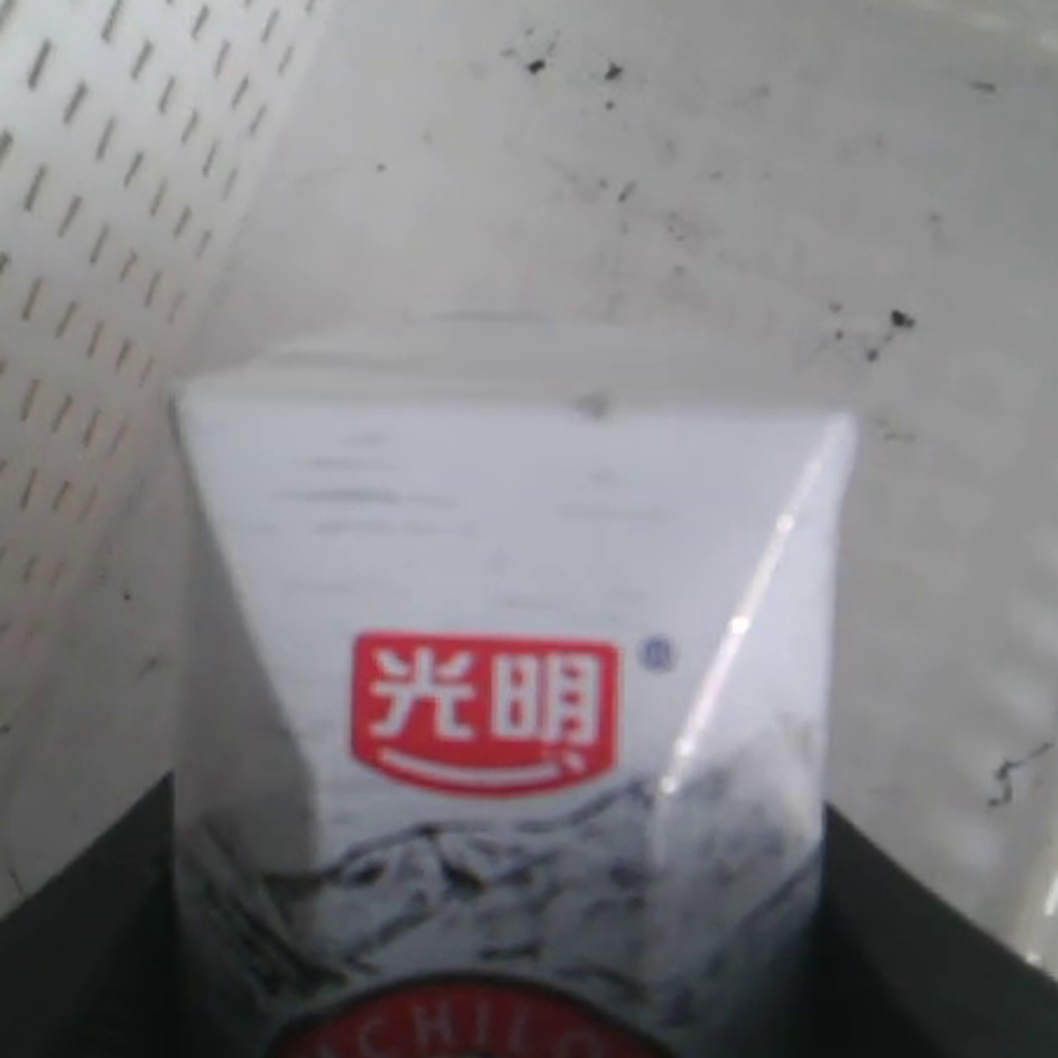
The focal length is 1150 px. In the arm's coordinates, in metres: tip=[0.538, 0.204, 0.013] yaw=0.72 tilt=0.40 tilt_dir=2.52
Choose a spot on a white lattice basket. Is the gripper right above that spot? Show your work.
White lattice basket: at (960, 197)
Spot straight below the gripper: (490, 839)
Gap right in the image ≈ 0.059 m
Gap up in the image ≈ 0.078 m
Image right, in the arm's axes = (cos(yaw), sin(yaw)) = (cos(0.72), sin(0.72)) = (0.752, 0.659)
Image up, in the arm's axes = (-sin(yaw), cos(yaw)) = (-0.659, 0.752)
Move = gap right * image right + gap up * image up = 0.059 * (0.752, 0.659) + 0.078 * (-0.659, 0.752) = (-0.007, 0.098) m
Goal = tip + move = (0.538, 0.204) + (-0.007, 0.098) = (0.531, 0.302) m
Length of the move = sqrt((-0.007)^2 + 0.098^2) = 0.098 m
Lined up (within 0.02 m)? 0.098 >= 0.02, so no
